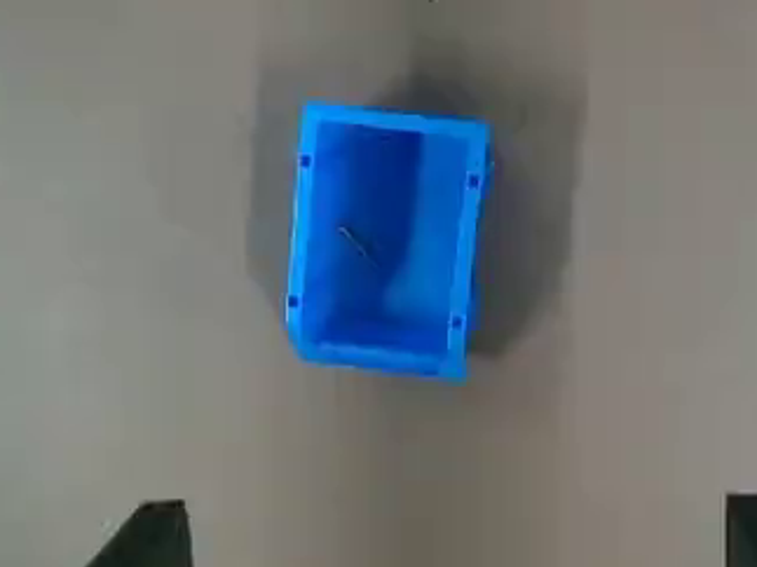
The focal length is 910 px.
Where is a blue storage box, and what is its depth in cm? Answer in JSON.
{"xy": [390, 186], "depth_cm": 62.3}
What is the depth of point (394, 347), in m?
0.603
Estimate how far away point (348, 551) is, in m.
0.665
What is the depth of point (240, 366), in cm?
65.1
